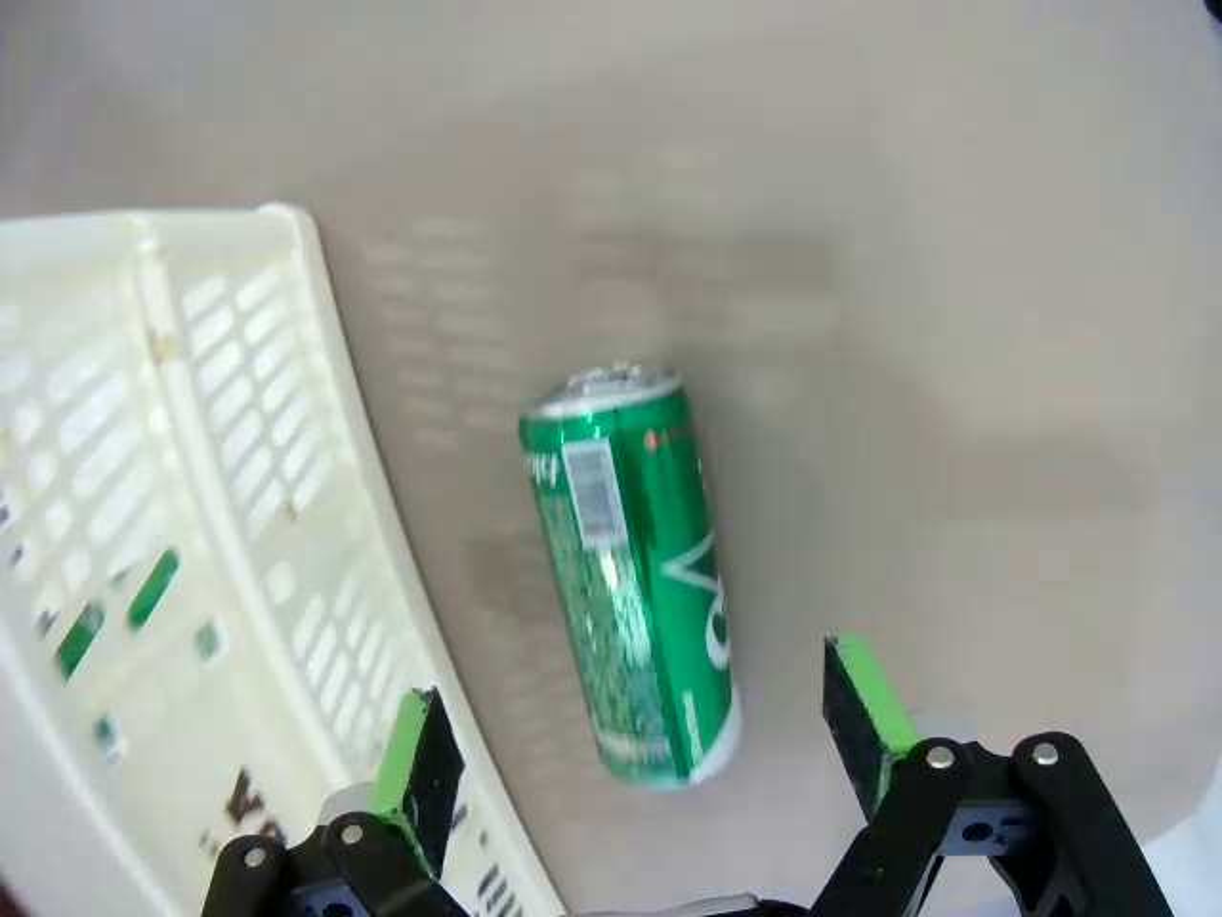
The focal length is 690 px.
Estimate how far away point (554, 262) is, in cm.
21.2
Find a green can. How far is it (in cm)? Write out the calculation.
Position in the image: (631, 583)
Opposite edges: (560, 596), (716, 559)
Span in the image = √((716 - 560)² + (596 - 559)²) = 160 px
Actual span ≈ 4.7 cm
Distance from the camera = focal length × actual span / span in the image = 690 × 4.7 / 160 = 20.3 cm
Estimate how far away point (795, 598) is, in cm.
23.5
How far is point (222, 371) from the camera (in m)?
0.154
